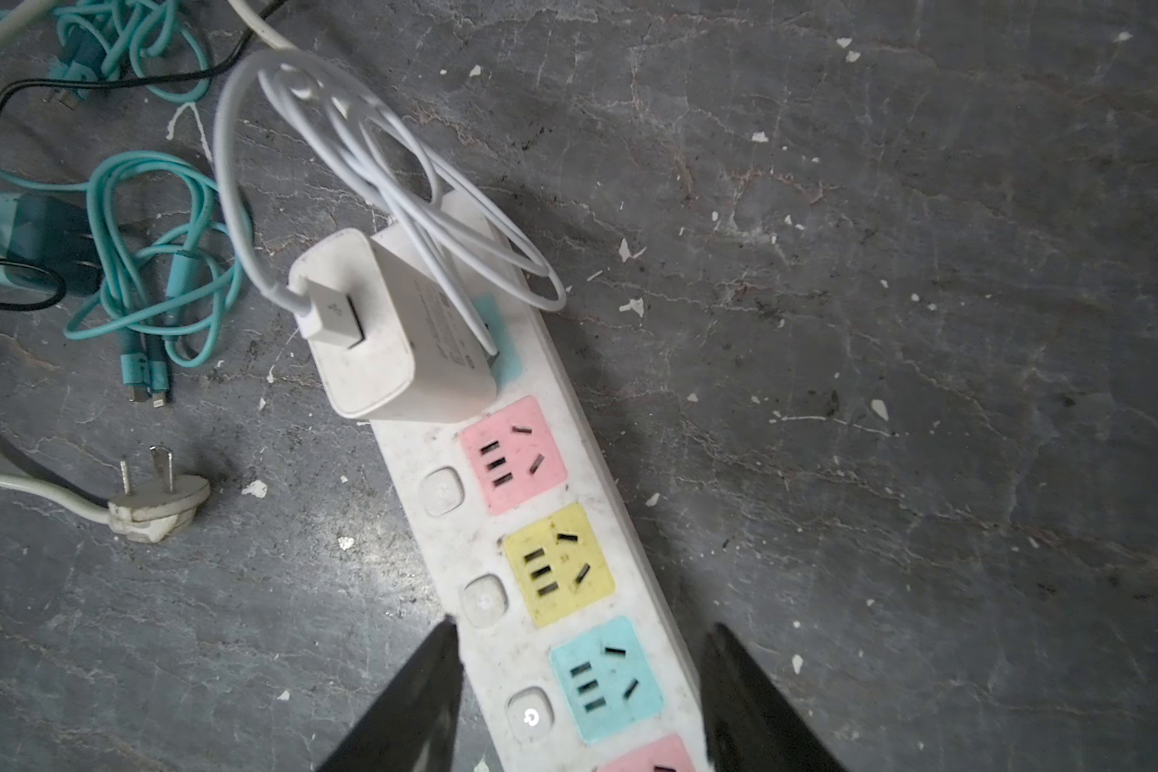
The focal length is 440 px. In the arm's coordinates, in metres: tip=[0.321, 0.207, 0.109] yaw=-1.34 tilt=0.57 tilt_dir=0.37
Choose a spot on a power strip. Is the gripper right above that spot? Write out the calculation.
Power strip: at (418, 461)
Going straight down, the gripper lands at: (605, 559)
Offset right in the image ≈ -0.073 m
Offset up in the image ≈ 0.032 m
Image right, in the arm's axes = (cos(yaw), sin(yaw)) = (cos(-1.34), sin(-1.34)) = (0.229, -0.973)
Image up, in the arm's axes = (-sin(yaw), cos(yaw)) = (0.973, 0.229)
Move = offset right · image right + offset up · image up = -0.073 · (0.229, -0.973) + 0.032 · (0.973, 0.229) = (0.014, 0.078) m
Target = tip + move = (0.321, 0.207) + (0.014, 0.078) = (0.335, 0.285) m
Distance to move = √(0.014² + 0.078²) = 0.079 m
Lined up (within 0.02 m)? 0.079 ≥ 0.02, so no
